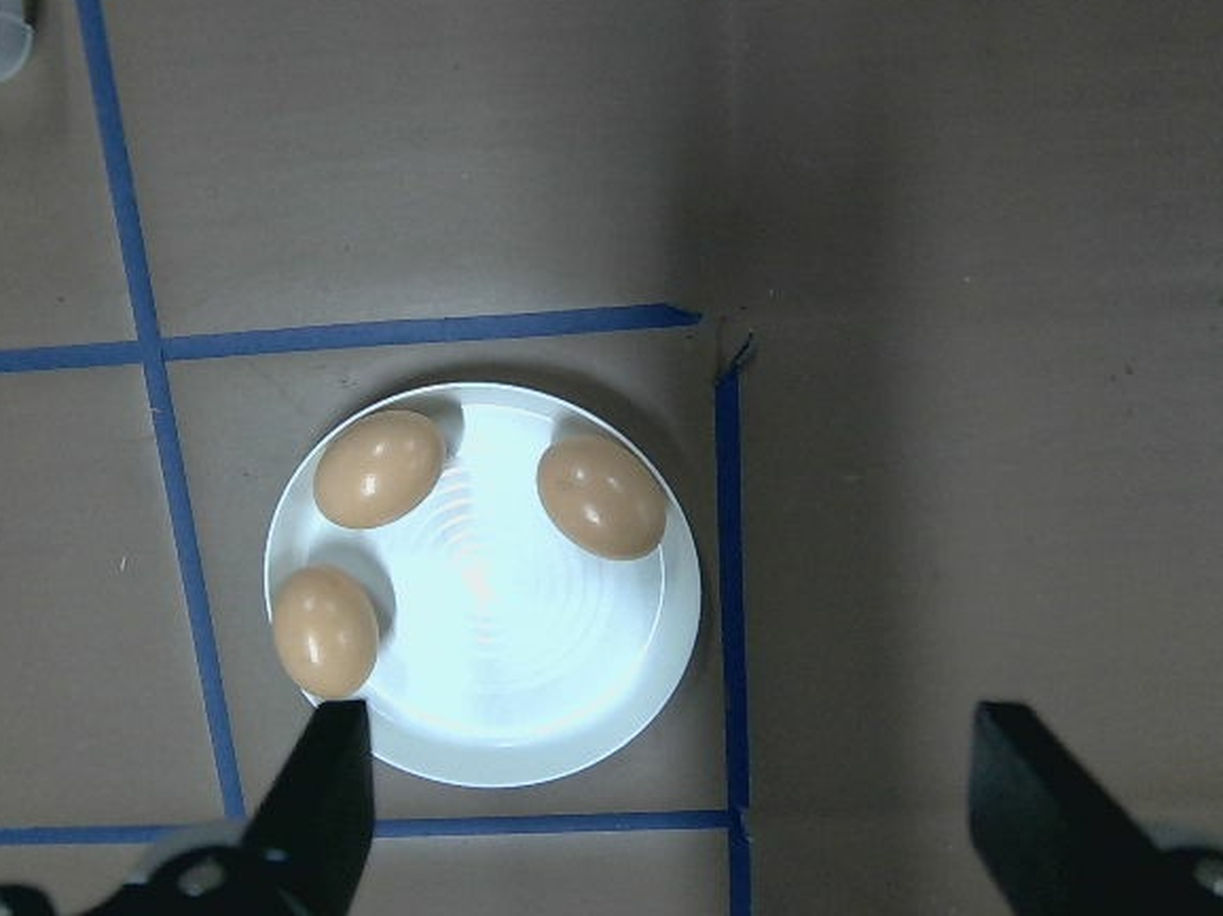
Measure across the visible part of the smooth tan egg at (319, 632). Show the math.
Real span ≈ 4.1 cm
Edge pixels: (274, 632), (377, 632)
Span in pixels = 377 − 274 = 103 px
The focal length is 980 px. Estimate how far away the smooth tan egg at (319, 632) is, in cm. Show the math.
Depth = focal length × real span ÷ span in pixels = 980 × 4.1 ÷ 103 = 39.0 cm
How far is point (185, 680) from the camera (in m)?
0.45
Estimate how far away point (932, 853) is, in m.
0.45
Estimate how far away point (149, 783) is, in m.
0.46
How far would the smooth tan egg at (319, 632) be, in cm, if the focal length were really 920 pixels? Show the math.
Depth = focal length × real span ÷ span in pixels = 920 × 4.1 ÷ 103 = 36.6 cm
